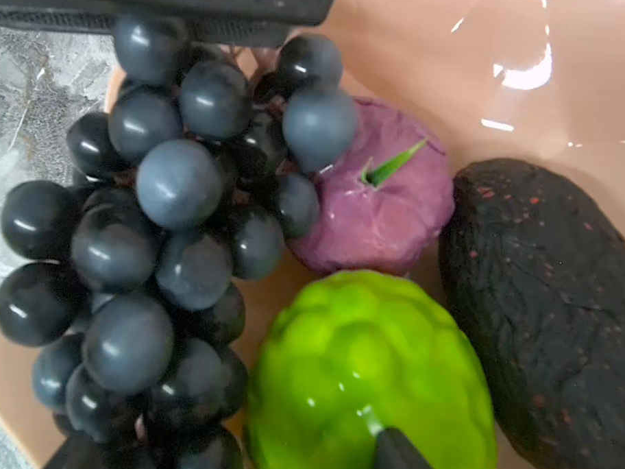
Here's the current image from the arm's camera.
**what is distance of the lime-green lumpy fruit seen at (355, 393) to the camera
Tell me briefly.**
Maybe 10.6cm.

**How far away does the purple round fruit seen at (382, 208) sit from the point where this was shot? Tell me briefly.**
Close to 14.0cm.

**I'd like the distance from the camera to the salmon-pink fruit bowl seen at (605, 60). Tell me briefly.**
16.7cm or so.

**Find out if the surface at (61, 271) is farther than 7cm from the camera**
yes

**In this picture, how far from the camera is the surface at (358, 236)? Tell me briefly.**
Looks like 14.1cm.

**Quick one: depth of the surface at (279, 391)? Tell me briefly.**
The depth is 11.2cm.

